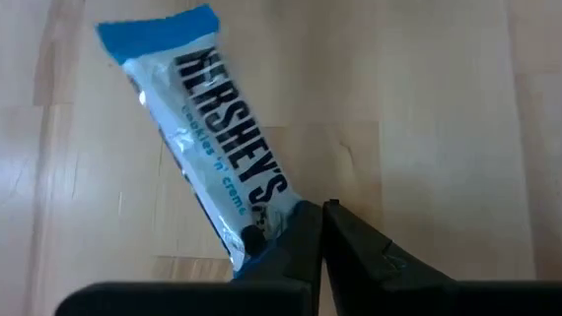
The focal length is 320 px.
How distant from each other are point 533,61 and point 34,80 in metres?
0.195

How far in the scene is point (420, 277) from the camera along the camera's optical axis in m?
0.057

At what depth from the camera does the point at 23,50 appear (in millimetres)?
150

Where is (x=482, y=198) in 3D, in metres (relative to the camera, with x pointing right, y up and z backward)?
(0.062, -0.012, -0.094)

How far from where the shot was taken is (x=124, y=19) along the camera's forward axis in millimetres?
138

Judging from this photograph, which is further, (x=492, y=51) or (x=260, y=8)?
(x=260, y=8)

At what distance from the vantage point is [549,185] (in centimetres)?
9.0

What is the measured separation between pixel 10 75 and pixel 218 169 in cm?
12.9

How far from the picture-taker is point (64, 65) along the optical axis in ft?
0.467

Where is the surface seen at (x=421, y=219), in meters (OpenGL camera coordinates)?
(0.044, -0.019, -0.098)

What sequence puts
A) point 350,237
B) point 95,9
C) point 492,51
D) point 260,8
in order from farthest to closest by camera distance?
point 95,9 > point 260,8 > point 492,51 > point 350,237

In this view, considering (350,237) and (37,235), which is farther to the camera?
(37,235)

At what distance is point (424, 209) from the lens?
0.098 metres

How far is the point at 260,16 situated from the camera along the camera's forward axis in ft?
0.399

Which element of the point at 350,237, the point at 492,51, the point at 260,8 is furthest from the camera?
the point at 260,8

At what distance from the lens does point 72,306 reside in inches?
1.43

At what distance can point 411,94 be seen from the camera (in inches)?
4.08

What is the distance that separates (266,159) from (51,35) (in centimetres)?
12.4

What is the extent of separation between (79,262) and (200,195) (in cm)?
7.5

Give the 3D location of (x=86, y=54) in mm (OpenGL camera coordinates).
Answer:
(-84, 45, -140)

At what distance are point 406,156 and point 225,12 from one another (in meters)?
0.088

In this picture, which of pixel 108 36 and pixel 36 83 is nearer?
pixel 108 36
